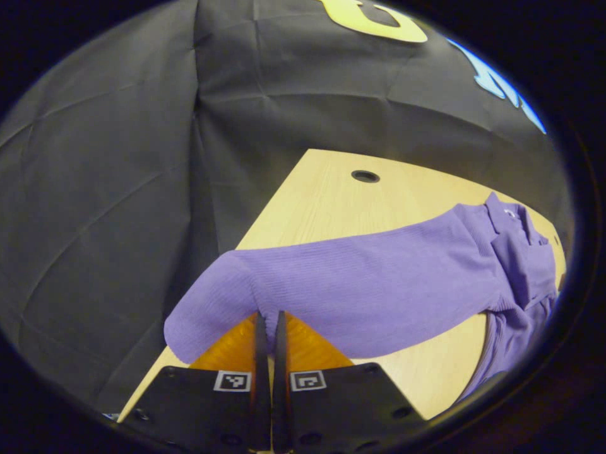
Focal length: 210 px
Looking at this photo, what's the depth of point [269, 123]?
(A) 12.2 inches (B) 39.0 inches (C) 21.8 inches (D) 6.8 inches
C
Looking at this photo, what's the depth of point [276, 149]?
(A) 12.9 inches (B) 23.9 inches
B
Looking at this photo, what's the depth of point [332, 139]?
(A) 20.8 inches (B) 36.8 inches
A
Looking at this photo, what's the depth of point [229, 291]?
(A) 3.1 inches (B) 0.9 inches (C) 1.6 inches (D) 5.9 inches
D
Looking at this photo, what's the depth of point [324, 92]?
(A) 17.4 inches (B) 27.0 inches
A
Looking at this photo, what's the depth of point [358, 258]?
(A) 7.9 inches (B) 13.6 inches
A
